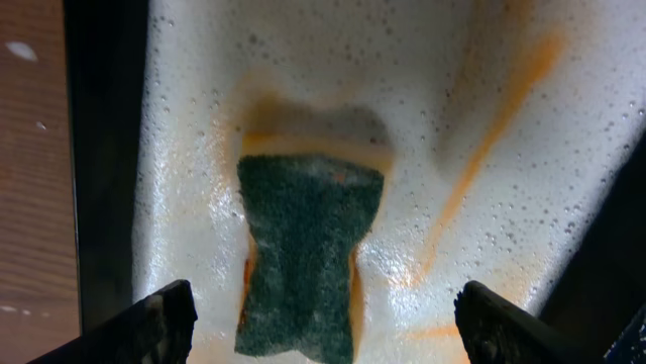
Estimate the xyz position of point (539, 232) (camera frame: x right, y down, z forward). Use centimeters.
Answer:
(8.7, 2.0, 13.2)

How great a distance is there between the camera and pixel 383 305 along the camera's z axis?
15.1 centimetres

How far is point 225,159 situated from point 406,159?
0.234 feet

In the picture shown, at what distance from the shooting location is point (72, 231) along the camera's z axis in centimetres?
15.9

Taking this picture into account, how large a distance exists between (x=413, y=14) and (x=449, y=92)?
29mm

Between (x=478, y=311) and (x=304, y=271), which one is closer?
(x=478, y=311)

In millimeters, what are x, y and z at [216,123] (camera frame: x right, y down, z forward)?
(-42, -23, 127)

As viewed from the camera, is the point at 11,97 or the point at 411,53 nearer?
the point at 411,53

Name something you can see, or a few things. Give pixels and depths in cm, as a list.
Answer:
- green sponge (304, 254): 12.0 cm

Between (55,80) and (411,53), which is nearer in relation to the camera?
(411,53)

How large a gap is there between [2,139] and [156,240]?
8.2 centimetres

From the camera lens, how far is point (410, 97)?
11.7 cm

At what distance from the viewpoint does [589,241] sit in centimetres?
12.9

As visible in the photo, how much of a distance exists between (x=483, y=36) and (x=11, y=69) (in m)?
0.184

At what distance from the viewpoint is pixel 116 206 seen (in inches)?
5.59

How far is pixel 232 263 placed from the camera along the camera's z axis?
0.489ft

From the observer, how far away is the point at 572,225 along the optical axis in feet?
0.426

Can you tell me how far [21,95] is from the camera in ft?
0.450
